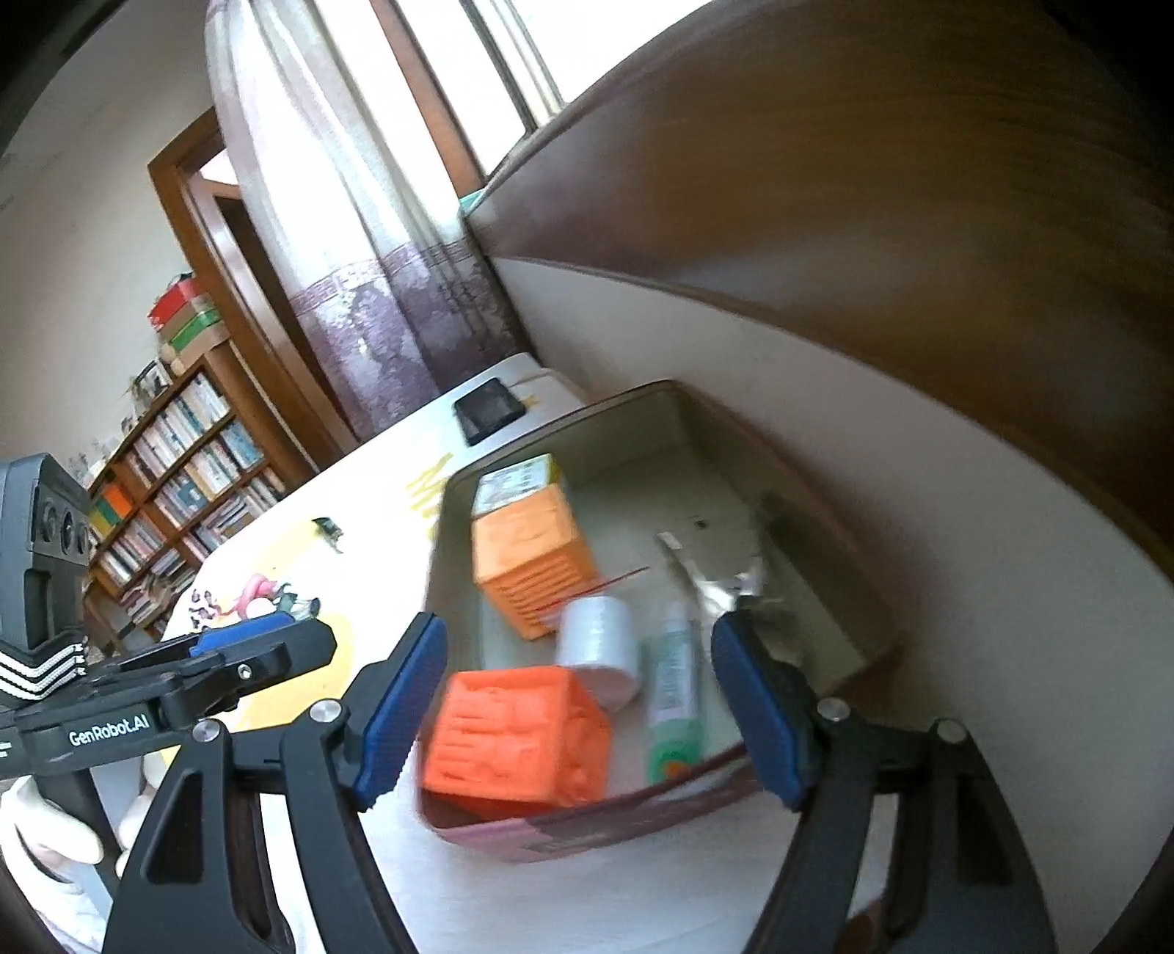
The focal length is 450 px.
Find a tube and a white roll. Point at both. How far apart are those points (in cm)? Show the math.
Tube: pixel (672, 696), depth ≈ 17.0 cm
White roll: pixel (599, 646), depth ≈ 18.1 cm
Offset across the image ≈ 3.6 cm
Depth offset = 18.1 − 17.0 = 1.1 cm
Straight-line distance = √(offset across the image² + depth offset²) = √(3.6² + 1.1²) = 3.8 cm
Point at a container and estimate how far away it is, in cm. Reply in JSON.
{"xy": [821, 579], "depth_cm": 17.8}
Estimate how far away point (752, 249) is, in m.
0.127
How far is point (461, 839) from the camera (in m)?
0.119
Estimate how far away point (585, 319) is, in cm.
41.7
